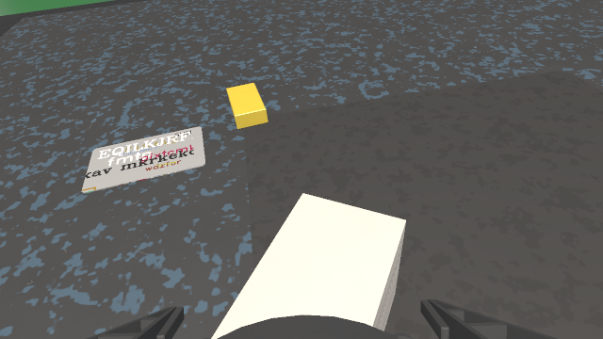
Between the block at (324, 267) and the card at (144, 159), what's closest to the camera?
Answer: the block
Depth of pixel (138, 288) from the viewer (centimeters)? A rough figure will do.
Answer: ~19 cm
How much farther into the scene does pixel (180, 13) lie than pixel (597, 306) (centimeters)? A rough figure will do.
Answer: ~39 cm
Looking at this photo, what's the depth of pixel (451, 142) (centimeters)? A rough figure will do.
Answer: ~26 cm
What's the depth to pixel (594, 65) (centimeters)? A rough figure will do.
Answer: ~33 cm
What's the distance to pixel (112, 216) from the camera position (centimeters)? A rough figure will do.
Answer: ~23 cm
